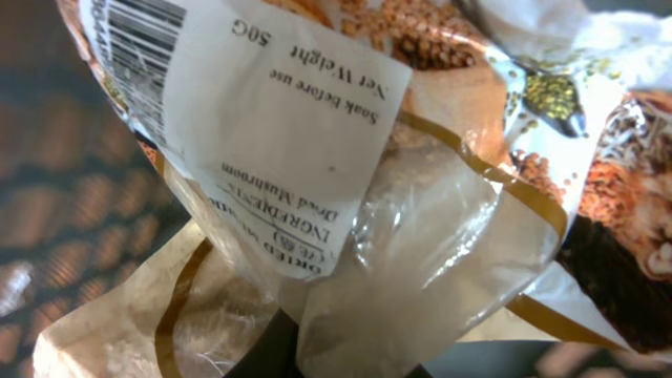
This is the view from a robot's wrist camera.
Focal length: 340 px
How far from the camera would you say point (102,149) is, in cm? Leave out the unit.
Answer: 13.5
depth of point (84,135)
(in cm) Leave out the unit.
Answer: 12.5
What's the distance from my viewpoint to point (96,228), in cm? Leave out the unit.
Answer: 15.8
